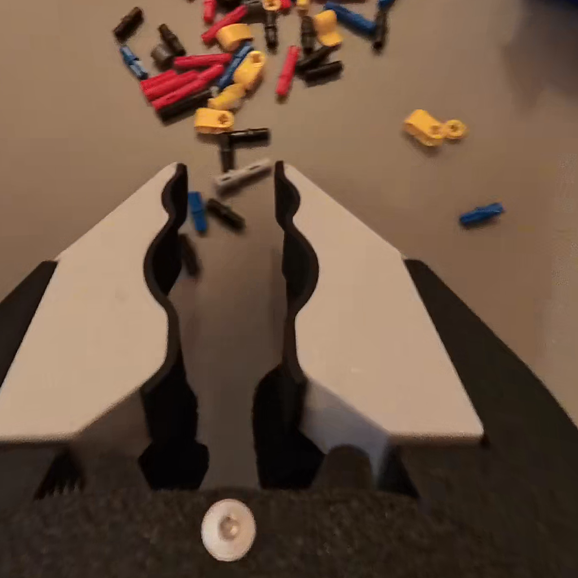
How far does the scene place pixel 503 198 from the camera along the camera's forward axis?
0.192 metres

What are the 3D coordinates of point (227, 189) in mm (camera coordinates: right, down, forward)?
(-26, -42, 178)

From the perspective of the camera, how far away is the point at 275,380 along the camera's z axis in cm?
17.6

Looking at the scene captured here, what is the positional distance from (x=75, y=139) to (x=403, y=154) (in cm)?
13.6

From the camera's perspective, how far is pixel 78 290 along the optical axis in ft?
0.274

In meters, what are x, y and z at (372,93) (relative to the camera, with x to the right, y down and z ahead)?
(0.035, -0.085, 0.188)

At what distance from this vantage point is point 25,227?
166 millimetres

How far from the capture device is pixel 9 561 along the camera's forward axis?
0.049m

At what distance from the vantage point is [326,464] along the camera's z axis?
65 millimetres

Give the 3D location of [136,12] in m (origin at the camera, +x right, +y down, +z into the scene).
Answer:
(-0.066, -0.120, 0.172)

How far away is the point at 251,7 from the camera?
178 millimetres

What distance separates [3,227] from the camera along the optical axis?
16.5 cm

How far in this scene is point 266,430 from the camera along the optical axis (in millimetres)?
174
